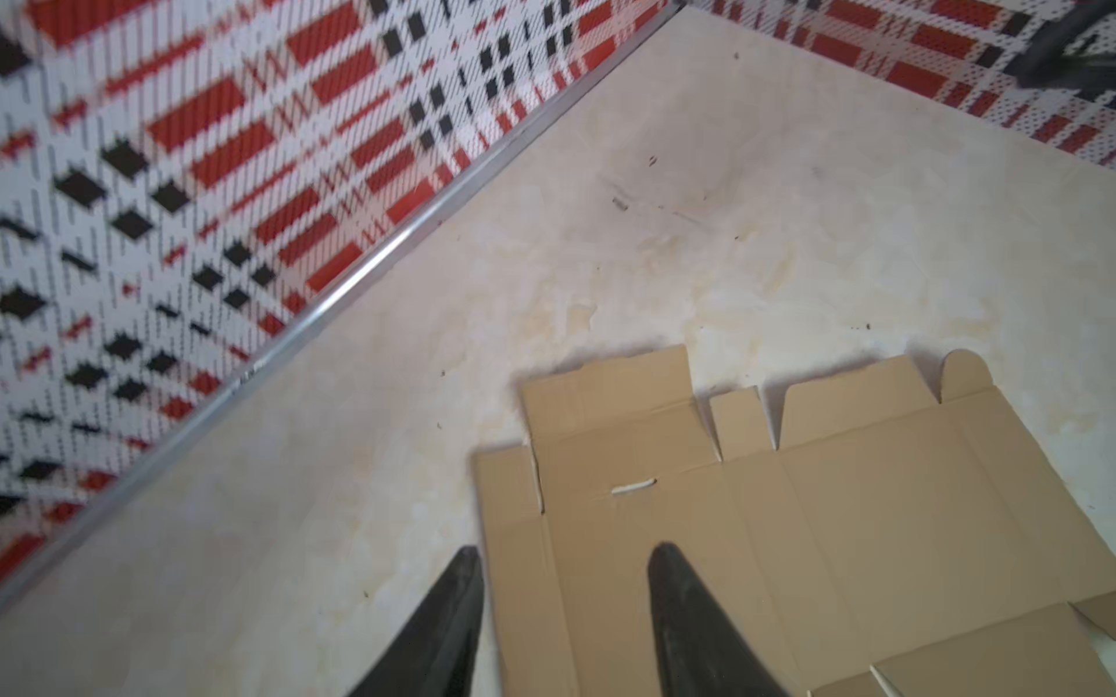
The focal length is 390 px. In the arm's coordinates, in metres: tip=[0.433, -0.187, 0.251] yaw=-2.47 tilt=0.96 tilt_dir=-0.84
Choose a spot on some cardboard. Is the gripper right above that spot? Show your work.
Cardboard: pixel (897, 545)
Spot straight below the gripper: (591, 571)
Offset right in the picture ≈ 0.234 m
Offset up in the picture ≈ 0.013 m
Picture right, in the arm's axes = (cos(yaw), sin(yaw)) = (cos(-2.47), sin(-2.47)) = (-0.783, -0.622)
Picture up, in the arm's axes = (-sin(yaw), cos(yaw)) = (0.622, -0.783)
Move = offset right × picture right + offset up × picture up = 0.234 × (-0.783, -0.622) + 0.013 × (0.622, -0.783) = (-0.175, -0.156) m
Goal = tip + move = (0.433, -0.187) + (-0.175, -0.156) = (0.258, -0.343) m
Length of the move = √((-0.175)² + (-0.156)²) = 0.234 m
Lined up (within 0.02 m)? 0.234 ≥ 0.02, so no
